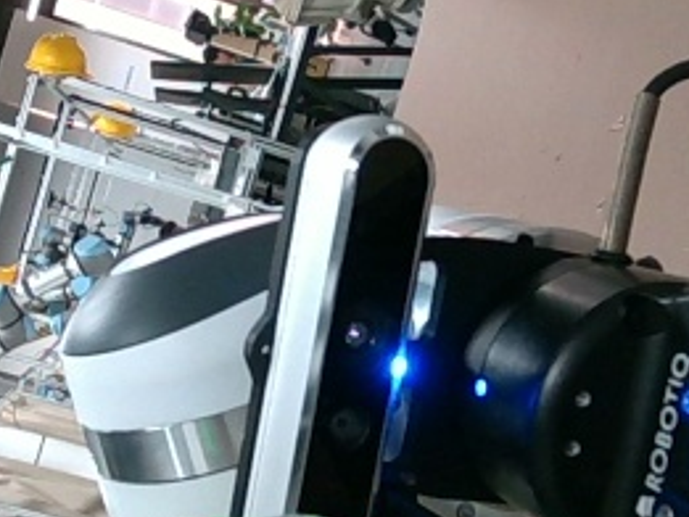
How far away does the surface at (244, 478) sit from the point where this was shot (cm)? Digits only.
25.4
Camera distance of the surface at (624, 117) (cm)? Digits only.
65.0
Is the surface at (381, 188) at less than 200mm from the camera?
no
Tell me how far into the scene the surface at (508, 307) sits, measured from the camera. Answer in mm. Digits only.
283
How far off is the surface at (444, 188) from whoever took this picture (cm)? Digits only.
103.7
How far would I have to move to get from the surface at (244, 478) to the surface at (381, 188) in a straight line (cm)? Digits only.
8.1
